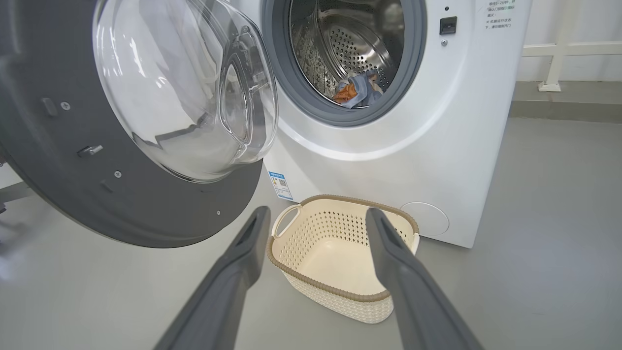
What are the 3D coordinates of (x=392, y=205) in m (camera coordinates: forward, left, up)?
(0.539, -0.181, -0.068)

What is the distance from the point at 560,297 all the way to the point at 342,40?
2.499 feet

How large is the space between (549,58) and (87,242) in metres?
1.729

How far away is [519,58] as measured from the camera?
11.34 inches

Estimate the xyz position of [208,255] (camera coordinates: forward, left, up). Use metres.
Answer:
(0.679, 0.291, -0.227)

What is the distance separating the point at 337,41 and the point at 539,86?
0.737 metres

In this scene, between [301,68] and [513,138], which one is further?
[513,138]

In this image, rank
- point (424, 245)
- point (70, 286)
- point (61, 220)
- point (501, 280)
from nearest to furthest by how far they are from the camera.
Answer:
point (501, 280)
point (424, 245)
point (70, 286)
point (61, 220)

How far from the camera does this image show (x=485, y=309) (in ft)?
1.358

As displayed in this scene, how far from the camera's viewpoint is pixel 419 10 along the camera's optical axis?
0.327m

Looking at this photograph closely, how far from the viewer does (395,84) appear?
40.3cm

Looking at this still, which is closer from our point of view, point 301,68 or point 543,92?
point 301,68

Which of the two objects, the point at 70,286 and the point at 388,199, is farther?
the point at 70,286

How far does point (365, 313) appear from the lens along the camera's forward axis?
387 mm

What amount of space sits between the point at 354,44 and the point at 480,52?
46.2cm

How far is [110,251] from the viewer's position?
2.567 ft

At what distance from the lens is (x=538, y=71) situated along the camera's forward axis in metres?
0.806

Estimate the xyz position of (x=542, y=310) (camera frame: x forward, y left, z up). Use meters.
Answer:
(0.391, -0.393, -0.230)

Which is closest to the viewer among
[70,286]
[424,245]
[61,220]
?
[424,245]

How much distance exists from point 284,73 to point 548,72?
923 millimetres

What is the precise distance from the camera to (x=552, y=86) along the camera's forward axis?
2.548ft

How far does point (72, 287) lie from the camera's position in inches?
26.91

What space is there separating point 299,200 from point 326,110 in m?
0.309
